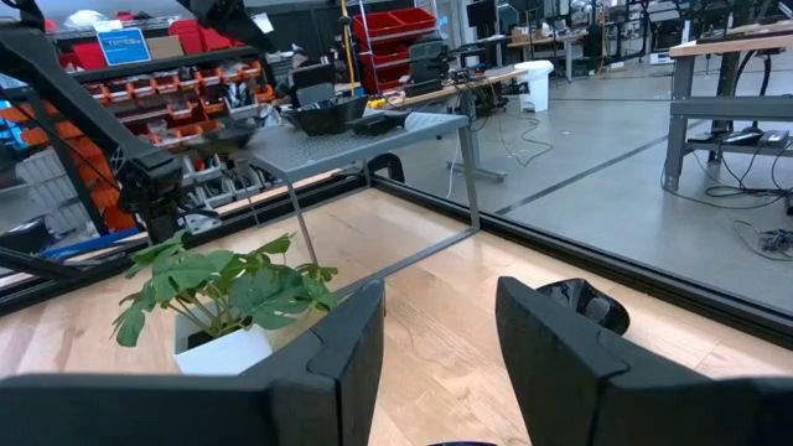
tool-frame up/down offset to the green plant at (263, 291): 10 cm down.
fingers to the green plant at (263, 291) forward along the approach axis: 17 cm.
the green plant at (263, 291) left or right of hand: Left.
